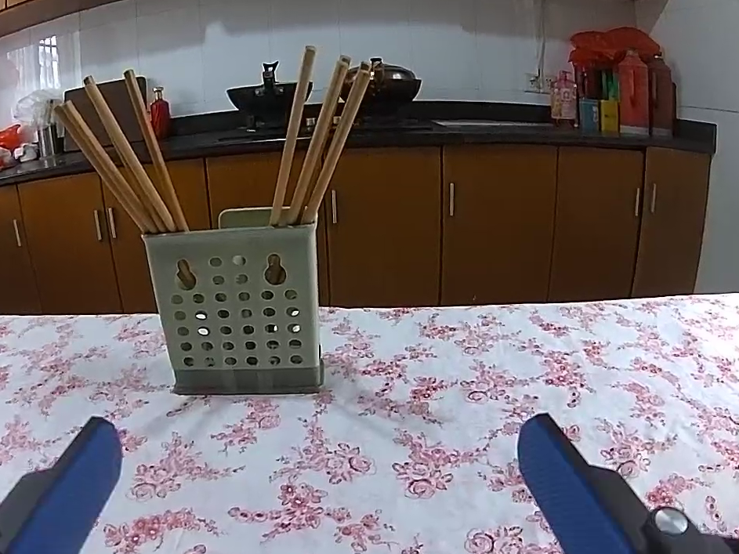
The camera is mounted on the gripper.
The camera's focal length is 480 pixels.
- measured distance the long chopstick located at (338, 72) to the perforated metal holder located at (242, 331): 8 inches
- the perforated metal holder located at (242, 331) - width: 5 inches
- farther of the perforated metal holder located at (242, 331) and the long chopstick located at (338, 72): the perforated metal holder
